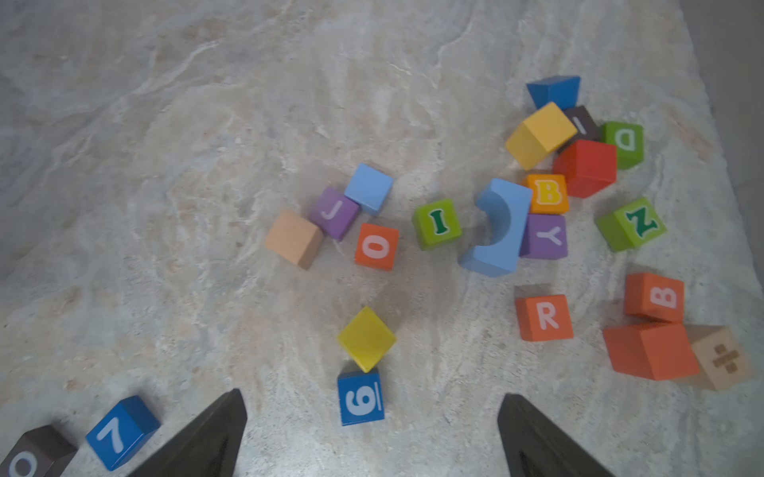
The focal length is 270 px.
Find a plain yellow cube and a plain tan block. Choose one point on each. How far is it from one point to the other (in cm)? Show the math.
Plain yellow cube: pixel (367, 338), depth ≈ 17.9 cm
Plain tan block: pixel (295, 237), depth ≈ 19.2 cm
Gap in the image plane ≈ 8.2 cm
Depth gap = 19.2 - 17.9 = 1.3 cm
Distance = sqrt(gap in the image plane^2 + depth gap^2) = sqrt(8.2^2 + 1.3^2) = 8.3 cm
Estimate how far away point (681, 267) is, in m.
0.21
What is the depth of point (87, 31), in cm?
26.5
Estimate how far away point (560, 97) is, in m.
0.23
